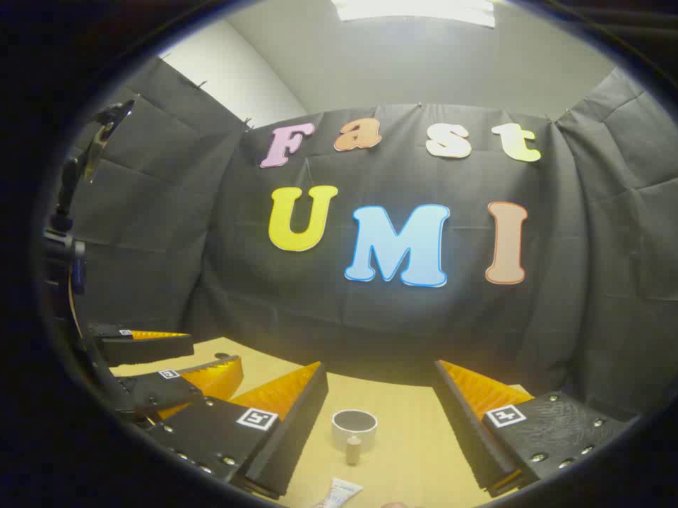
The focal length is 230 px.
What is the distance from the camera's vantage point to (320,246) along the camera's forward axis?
0.931m

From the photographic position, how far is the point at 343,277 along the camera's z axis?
0.846 m

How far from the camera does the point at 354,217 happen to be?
3.030ft

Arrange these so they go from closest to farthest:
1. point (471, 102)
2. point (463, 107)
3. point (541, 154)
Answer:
point (541, 154) → point (463, 107) → point (471, 102)

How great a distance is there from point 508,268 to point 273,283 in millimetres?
910

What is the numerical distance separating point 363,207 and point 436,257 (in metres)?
0.387

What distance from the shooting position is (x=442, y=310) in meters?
0.661

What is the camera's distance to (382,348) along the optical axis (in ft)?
2.316

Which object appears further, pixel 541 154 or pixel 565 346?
pixel 541 154

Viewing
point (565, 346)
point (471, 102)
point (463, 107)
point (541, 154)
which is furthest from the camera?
point (471, 102)

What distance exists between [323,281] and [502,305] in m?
0.663

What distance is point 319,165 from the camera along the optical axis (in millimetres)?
1085

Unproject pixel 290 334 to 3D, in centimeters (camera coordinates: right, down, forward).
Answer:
(-20.7, 36.3, 85.2)

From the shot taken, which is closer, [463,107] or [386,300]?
[386,300]

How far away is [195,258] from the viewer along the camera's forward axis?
111.8 centimetres

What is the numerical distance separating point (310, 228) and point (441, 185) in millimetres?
583

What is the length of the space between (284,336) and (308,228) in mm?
529

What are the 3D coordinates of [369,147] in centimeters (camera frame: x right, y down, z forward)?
(13.1, -61.3, 103.1)

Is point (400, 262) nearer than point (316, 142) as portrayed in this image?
Yes

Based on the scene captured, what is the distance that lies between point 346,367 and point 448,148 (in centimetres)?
115.3

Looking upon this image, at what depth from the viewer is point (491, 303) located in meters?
0.605

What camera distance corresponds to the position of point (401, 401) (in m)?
0.486

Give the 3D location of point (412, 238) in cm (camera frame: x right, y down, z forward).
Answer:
(26.0, -6.3, 78.2)
